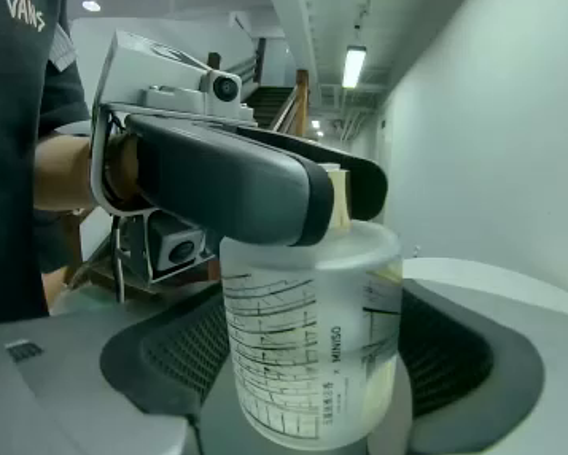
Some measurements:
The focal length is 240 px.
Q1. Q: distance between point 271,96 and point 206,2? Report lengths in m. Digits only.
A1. 1.9

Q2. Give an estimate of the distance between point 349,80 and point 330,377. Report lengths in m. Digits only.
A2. 3.6

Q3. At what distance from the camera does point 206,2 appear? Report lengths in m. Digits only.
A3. 2.2

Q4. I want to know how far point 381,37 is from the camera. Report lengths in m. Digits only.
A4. 2.1

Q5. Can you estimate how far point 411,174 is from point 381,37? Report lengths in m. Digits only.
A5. 1.7

